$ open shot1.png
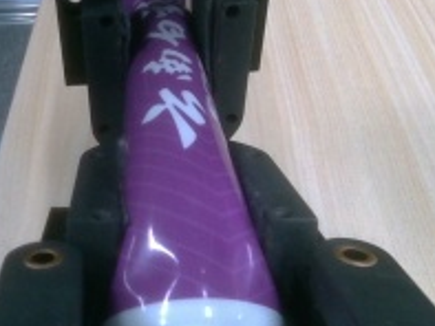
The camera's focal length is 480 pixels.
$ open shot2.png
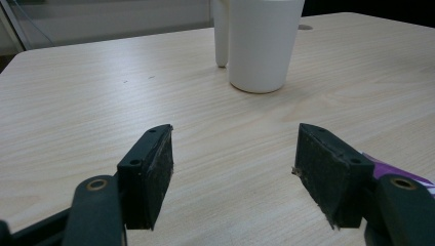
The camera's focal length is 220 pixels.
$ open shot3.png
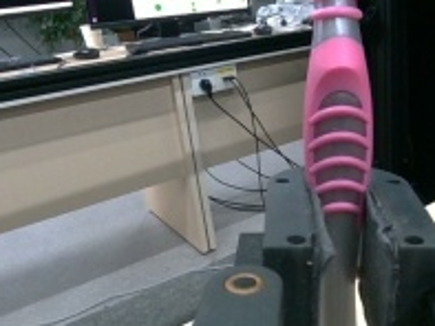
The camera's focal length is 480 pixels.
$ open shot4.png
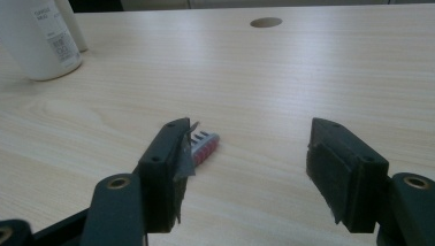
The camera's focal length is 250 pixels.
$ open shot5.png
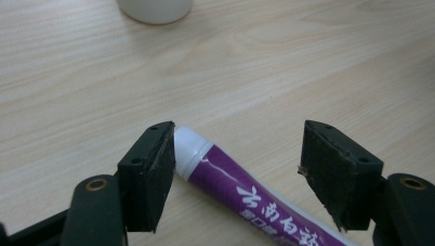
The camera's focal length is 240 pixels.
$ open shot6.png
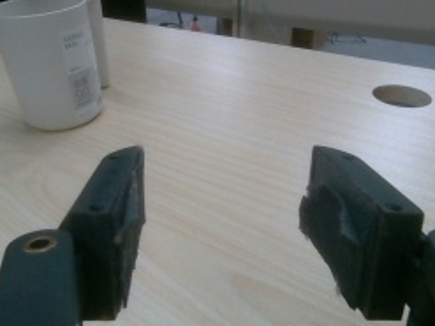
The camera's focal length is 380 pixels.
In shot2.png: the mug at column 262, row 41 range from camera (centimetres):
21.4
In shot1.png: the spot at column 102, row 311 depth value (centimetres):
7.0
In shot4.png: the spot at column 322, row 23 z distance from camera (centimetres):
33.9
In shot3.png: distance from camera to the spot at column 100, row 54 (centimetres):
158.5
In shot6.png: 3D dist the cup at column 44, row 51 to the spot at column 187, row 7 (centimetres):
168.0
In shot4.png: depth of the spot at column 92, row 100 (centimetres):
26.9
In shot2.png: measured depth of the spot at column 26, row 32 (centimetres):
121.0
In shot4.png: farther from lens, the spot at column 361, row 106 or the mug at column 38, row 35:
mug at column 38, row 35
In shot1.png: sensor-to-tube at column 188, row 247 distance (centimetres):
6.9
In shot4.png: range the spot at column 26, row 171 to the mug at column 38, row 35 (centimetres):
17.8
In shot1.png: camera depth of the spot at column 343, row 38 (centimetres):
27.9
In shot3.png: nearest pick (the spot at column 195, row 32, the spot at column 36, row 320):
spot at column 36, row 320
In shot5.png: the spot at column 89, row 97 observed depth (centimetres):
17.0
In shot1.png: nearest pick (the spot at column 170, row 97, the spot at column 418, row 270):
spot at column 170, row 97
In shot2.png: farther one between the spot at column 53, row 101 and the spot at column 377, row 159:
spot at column 53, row 101
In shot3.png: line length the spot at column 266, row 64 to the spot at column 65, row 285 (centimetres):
102.7
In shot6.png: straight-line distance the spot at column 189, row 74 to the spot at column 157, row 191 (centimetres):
19.9
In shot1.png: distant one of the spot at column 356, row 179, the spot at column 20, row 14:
spot at column 20, row 14
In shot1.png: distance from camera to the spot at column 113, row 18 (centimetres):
8.1
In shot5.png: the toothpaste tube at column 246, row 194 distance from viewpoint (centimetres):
13.2
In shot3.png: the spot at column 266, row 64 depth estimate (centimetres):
163.4
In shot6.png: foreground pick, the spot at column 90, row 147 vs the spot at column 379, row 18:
spot at column 90, row 147
